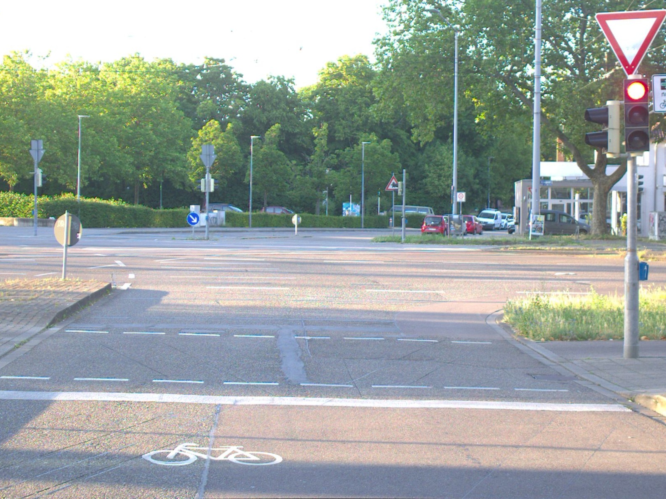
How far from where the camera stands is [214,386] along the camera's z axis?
41.5 feet

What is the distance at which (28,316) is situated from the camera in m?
18.3

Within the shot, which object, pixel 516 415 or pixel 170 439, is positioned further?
pixel 516 415

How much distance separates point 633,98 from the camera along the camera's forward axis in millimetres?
64461

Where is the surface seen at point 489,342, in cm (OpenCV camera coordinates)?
(196, 116, 1790)

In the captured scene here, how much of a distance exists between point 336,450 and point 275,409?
6.57 ft

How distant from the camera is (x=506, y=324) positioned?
20383mm

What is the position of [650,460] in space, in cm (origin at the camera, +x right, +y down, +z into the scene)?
(203, 135, 919)

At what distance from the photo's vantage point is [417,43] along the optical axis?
2699 inches

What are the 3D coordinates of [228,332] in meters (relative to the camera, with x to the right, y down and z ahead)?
(-1.30, 1.04, 17.81)

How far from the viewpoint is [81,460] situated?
8.70 metres

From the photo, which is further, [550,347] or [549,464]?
[550,347]

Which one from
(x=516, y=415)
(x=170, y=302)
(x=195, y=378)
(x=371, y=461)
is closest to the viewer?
(x=371, y=461)

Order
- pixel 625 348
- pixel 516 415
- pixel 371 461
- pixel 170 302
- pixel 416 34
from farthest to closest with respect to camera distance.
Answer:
pixel 416 34, pixel 170 302, pixel 625 348, pixel 516 415, pixel 371 461

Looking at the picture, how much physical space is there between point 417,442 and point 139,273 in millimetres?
20509

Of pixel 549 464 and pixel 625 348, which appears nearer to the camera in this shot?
pixel 549 464

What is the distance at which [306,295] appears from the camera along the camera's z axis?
24.8 meters

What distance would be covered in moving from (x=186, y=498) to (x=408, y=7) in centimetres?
6463

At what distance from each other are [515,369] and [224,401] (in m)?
4.36

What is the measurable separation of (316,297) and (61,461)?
15.8m

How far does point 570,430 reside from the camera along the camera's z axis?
10569 mm

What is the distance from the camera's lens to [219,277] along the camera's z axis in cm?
2887

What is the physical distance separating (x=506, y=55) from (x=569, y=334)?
1881 inches
